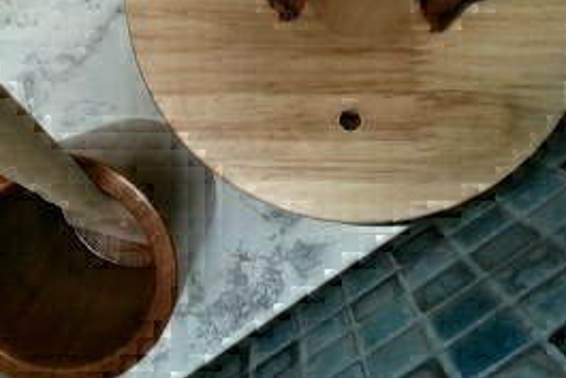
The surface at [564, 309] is 13.8 centimetres above the work surface.
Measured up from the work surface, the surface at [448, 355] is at 11.8 centimetres.
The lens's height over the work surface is 38.0 centimetres.
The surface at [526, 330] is 13.5 centimetres above the work surface.
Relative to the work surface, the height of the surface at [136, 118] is 0.0 centimetres.
